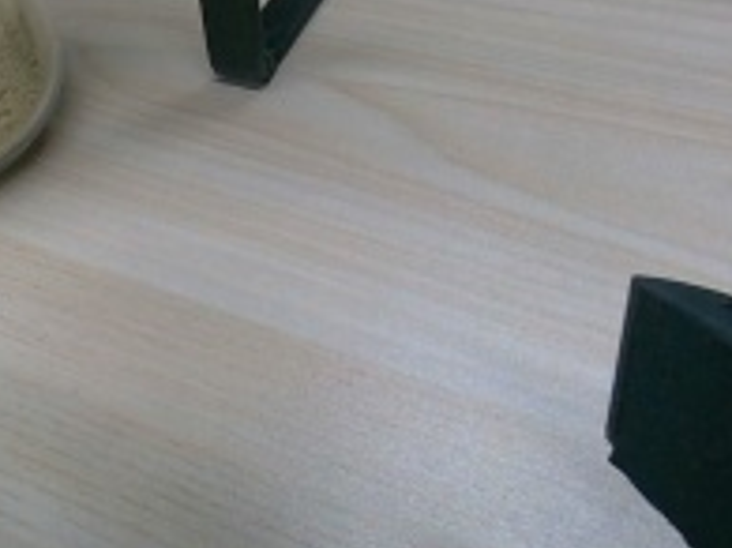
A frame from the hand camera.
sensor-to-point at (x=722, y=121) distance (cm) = 14
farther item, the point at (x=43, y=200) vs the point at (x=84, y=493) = point at (x=43, y=200)
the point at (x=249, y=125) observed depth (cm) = 13
